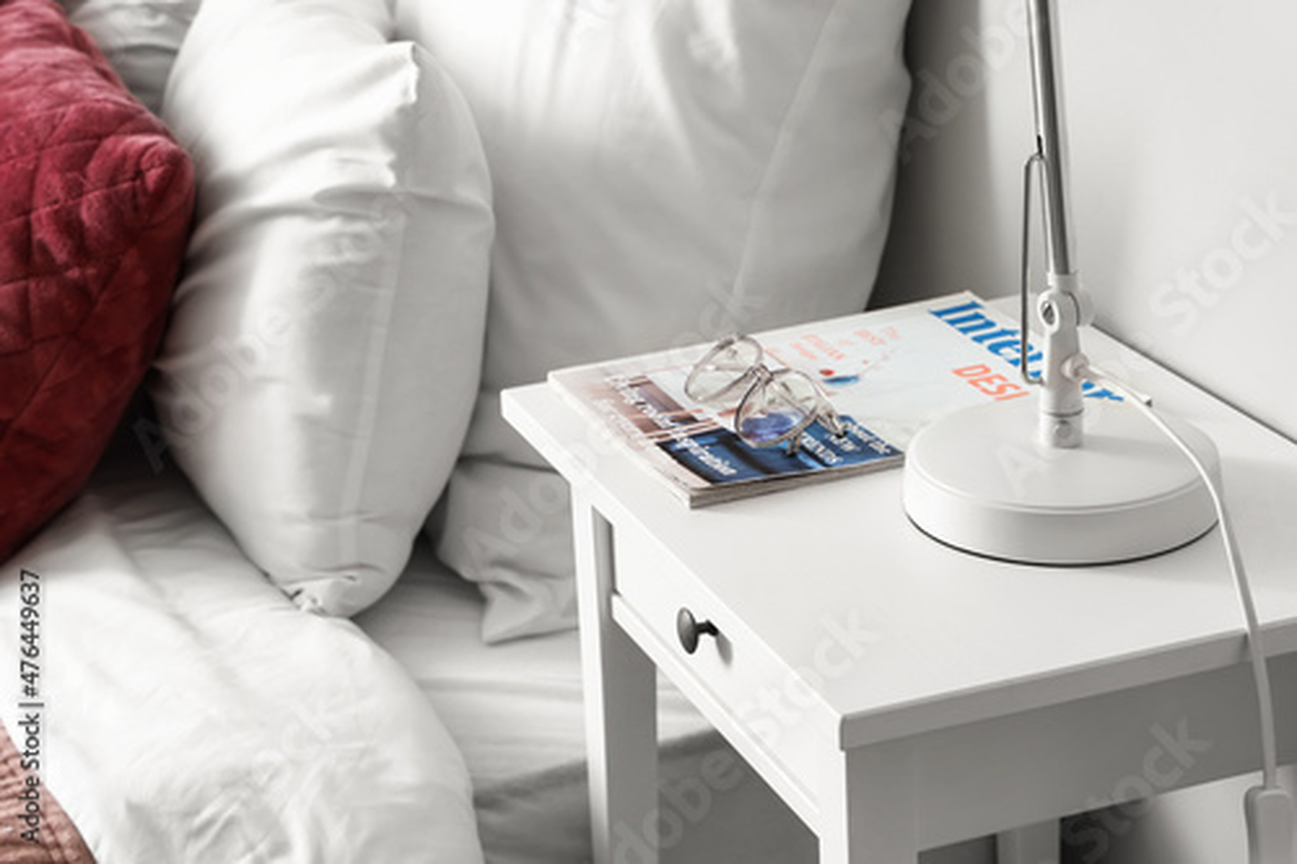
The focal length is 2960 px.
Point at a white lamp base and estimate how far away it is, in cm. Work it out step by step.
Position in the image: (1057, 486)
Opposite edges: (906, 478), (1210, 494)
Span in the image = sqrt((1210 - 906)**2 + (494 - 478)**2) = 304 px
True span ~ 15.9 cm
Distance from the camera = focal length * true span / span in the image = 2960 * 15.9 / 304 = 154.8 cm
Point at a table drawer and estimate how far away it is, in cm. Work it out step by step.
Position in the image: (722, 670)
Opposite edges: (613, 540), (818, 777)
Span in the image = sqrt((818 - 613)**2 + (777 - 540)**2) = 313 px
True span ~ 16.7 cm
Distance from the camera = focal length * true span / span in the image = 2960 * 16.7 / 313 = 157.9 cm
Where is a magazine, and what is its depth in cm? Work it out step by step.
Position in the image: (852, 377)
Opposite edges: (613, 434), (1033, 351)
Span in the image = sqrt((1033 - 613)**2 + (434 - 351)**2) = 428 px
True span ~ 25.4 cm
Distance from the camera = focal length * true span / span in the image = 2960 * 25.4 / 428 = 175.7 cm
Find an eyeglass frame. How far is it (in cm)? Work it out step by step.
Position in the image: (758, 385)
Opposite edges: (699, 361), (844, 434)
Span in the image = sqrt((844 - 699)**2 + (434 - 361)**2) = 162 px
True span ~ 9.5 cm
Distance from the camera = focal length * true span / span in the image = 2960 * 9.5 / 162 = 173.6 cm
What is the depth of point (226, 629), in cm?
189.5
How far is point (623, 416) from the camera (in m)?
1.732
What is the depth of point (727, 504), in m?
1.641
